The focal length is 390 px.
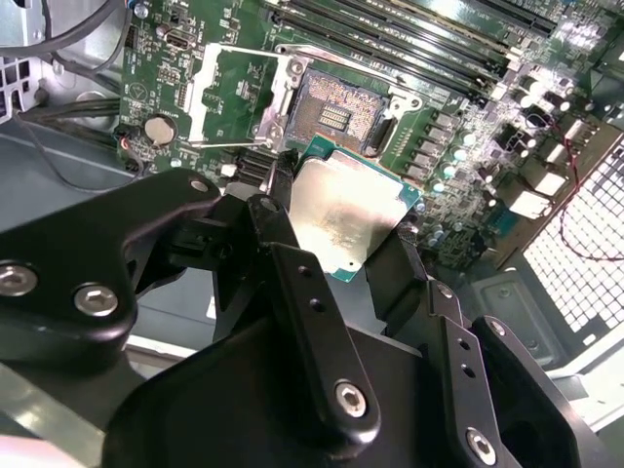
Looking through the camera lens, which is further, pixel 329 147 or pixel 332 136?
pixel 332 136

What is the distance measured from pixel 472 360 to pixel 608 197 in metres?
0.209

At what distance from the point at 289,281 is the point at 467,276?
0.281m

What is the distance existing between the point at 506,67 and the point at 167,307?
242 mm

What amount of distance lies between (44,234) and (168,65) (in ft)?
0.712

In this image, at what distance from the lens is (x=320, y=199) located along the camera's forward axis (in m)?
0.145

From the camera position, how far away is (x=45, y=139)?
280mm

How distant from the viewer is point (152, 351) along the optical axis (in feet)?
0.610

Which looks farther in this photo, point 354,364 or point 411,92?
point 411,92

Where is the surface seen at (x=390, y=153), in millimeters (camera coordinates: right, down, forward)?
(58, -57, 281)

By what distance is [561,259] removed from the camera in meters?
0.251

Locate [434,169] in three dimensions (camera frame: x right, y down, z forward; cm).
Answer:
(9.2, -4.7, 28.8)

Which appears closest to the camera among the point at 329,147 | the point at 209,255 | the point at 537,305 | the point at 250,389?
the point at 250,389

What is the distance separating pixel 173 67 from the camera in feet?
0.824

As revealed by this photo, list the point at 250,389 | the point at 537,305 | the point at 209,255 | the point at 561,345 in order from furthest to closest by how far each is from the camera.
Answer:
the point at 537,305 → the point at 561,345 → the point at 209,255 → the point at 250,389

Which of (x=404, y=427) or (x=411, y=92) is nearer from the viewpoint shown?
(x=404, y=427)

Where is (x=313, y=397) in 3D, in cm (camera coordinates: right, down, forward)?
(0.0, 2.6, 6.1)

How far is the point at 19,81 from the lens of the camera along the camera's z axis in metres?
0.254

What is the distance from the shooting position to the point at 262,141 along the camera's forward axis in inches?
10.77

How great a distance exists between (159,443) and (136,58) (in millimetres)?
260

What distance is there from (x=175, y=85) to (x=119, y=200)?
20.1cm

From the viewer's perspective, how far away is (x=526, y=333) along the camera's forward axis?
240mm

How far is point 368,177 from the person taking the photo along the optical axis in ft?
0.466
